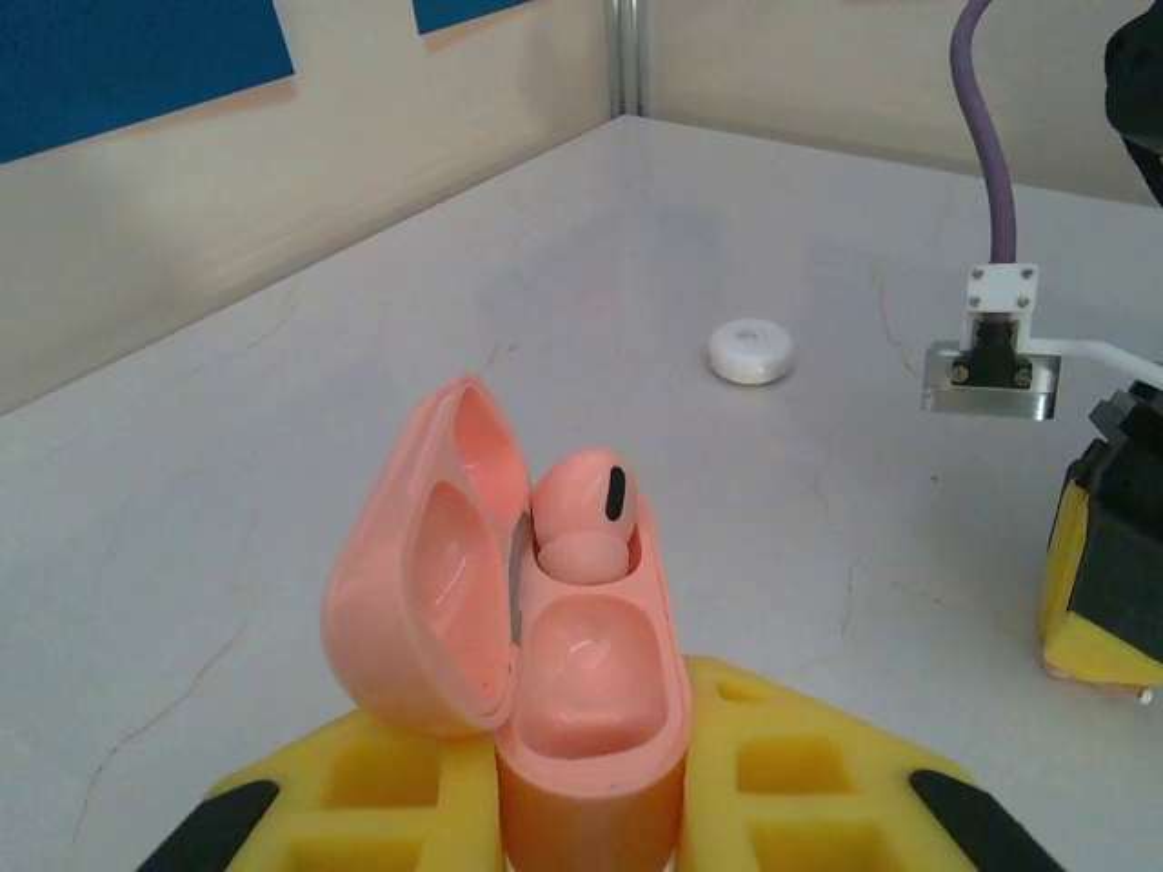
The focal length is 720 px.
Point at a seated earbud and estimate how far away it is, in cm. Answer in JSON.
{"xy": [587, 498], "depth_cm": 9.6}
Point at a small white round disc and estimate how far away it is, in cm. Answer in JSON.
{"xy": [749, 349], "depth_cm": 40.5}
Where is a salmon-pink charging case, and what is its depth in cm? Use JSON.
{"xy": [584, 703], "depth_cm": 7.5}
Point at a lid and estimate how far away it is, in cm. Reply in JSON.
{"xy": [418, 636], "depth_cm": 6.2}
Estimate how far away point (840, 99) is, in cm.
69.4
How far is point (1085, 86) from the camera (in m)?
0.568
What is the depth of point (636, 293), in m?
0.501
